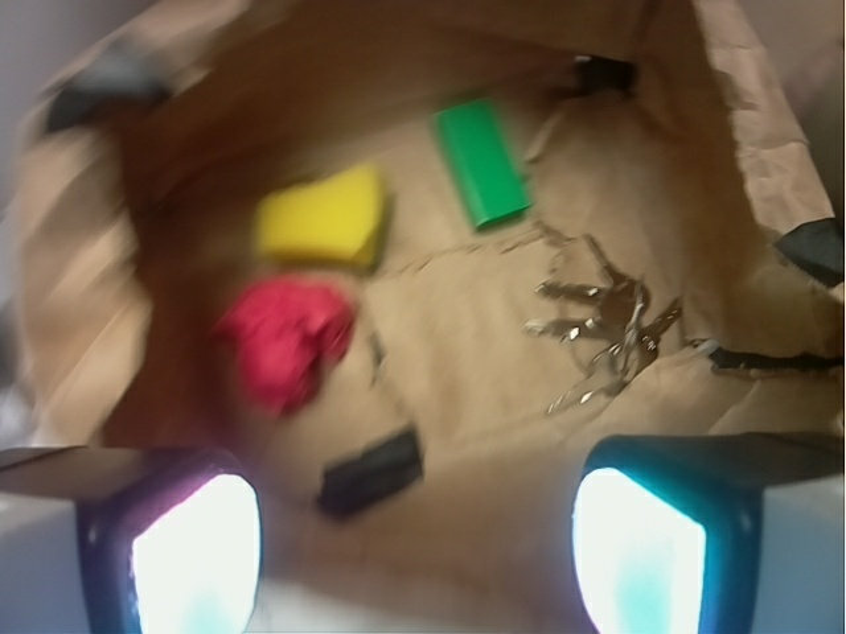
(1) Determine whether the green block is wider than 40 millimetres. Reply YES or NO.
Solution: NO.
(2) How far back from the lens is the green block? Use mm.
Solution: 214 millimetres.
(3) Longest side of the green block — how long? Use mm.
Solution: 64 millimetres.
